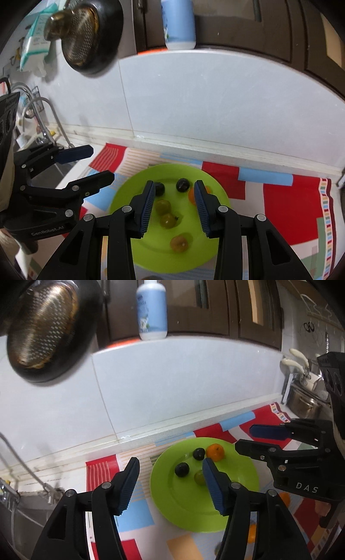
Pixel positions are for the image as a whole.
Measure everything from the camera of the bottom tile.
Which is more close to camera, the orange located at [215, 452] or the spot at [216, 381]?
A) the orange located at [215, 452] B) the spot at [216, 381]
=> A
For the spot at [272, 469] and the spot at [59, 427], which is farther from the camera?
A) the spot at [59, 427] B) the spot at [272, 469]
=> A
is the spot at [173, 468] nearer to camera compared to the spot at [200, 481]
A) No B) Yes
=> A
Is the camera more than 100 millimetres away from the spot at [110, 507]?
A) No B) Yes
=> A
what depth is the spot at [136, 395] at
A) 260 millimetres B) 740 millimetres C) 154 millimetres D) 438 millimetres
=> A
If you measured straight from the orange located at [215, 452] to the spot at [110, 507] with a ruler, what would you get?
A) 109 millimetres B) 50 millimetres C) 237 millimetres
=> C
